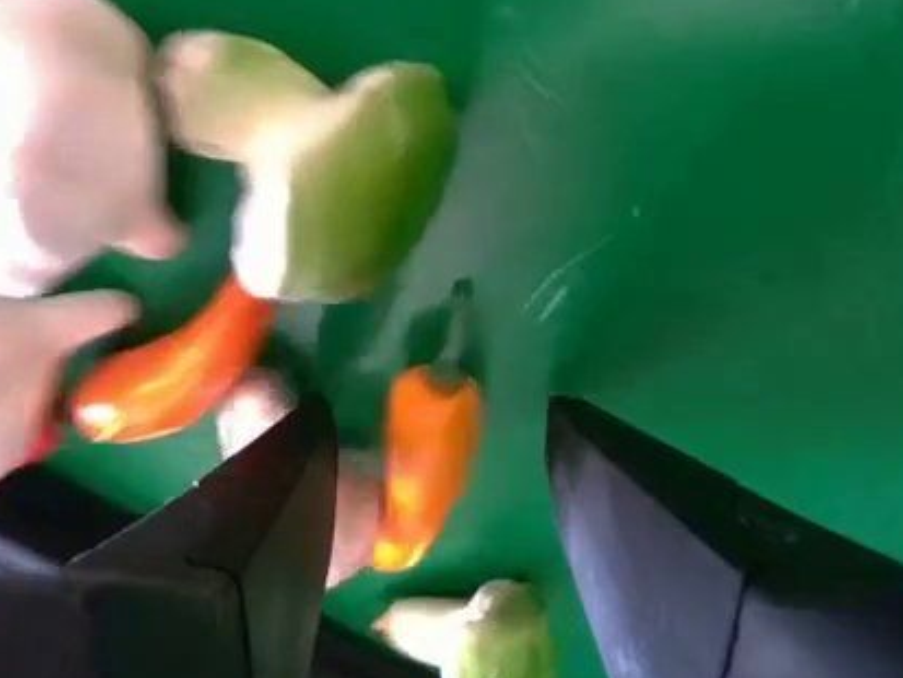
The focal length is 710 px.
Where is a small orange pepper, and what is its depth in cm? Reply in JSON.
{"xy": [423, 458], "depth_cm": 10.5}
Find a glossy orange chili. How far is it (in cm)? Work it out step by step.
Position in the image: (167, 370)
Edges: (156, 340), (204, 413)
Size in the image = √((204 − 156)² + (413 − 340)²) = 87 px
Physical size ≈ 1.3 cm
Distance = focal length × physical size ÷ size in the image = 710 × 1.3 ÷ 87 = 10.6 cm
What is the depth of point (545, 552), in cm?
13.7
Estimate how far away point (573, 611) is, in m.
0.146
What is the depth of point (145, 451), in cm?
14.0
